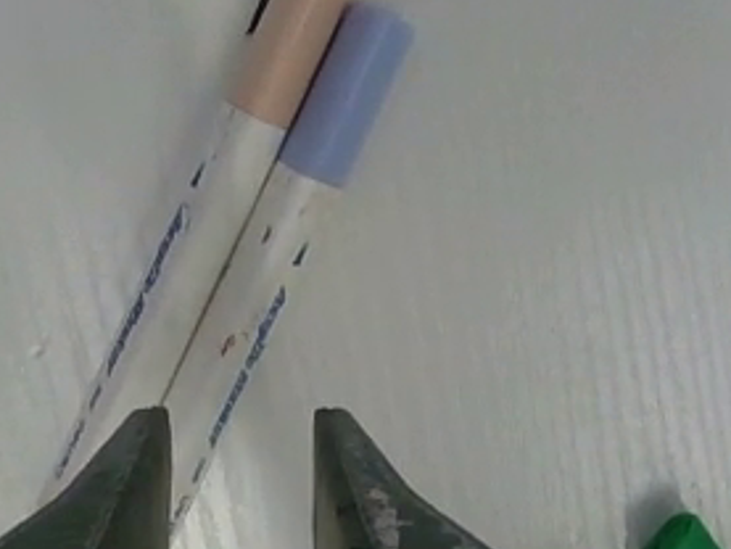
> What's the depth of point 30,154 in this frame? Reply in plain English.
The photo places point 30,154 at a depth of 18.3 cm.
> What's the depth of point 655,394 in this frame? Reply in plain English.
The photo places point 655,394 at a depth of 19.5 cm.
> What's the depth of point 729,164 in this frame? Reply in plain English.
The photo places point 729,164 at a depth of 18.7 cm.
